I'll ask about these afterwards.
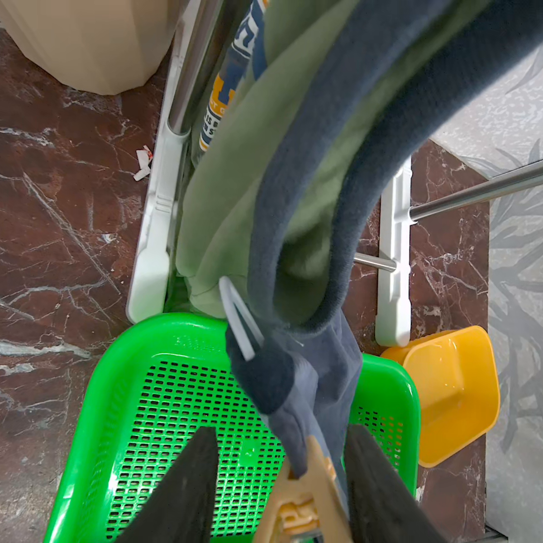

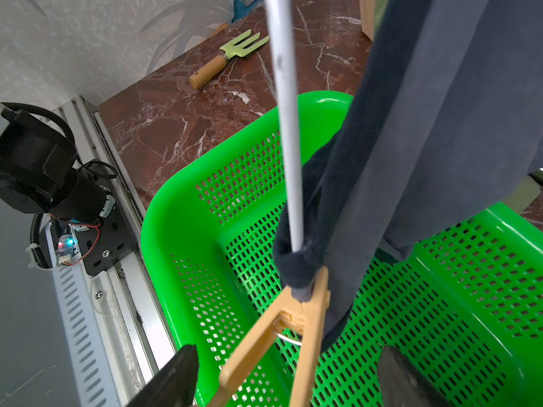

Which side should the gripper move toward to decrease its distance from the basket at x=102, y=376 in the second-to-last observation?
left
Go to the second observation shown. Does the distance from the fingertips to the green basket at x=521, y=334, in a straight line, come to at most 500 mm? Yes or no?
Yes
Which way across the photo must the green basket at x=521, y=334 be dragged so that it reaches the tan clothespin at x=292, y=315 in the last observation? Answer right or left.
left
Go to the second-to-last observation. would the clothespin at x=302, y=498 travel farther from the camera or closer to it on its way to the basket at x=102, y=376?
farther
